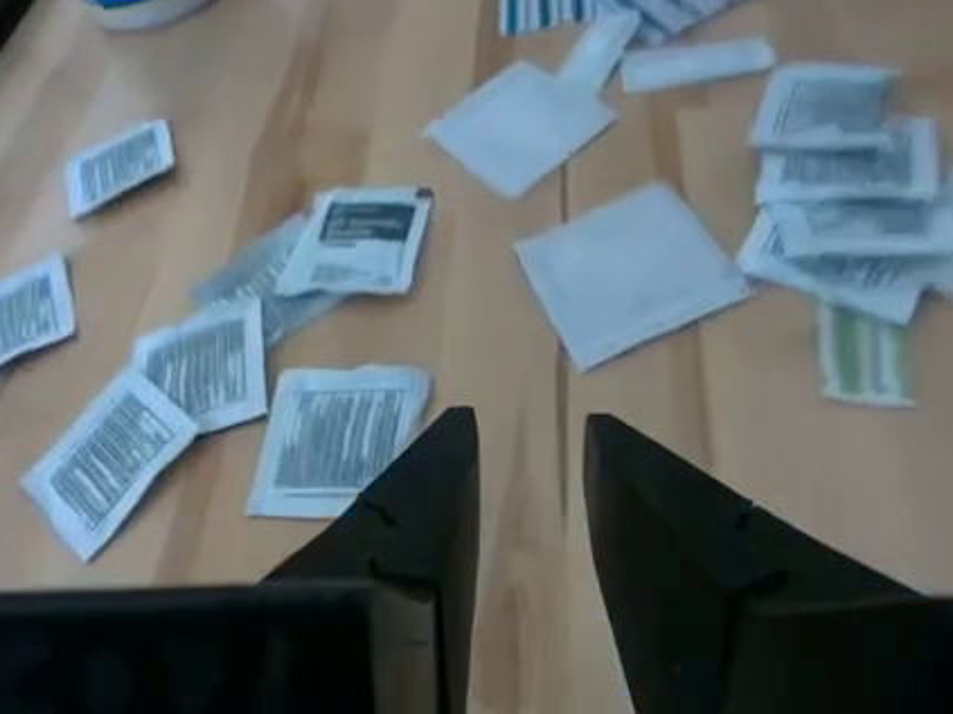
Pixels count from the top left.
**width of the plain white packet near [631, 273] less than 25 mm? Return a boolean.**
False

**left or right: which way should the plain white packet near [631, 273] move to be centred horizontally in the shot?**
left

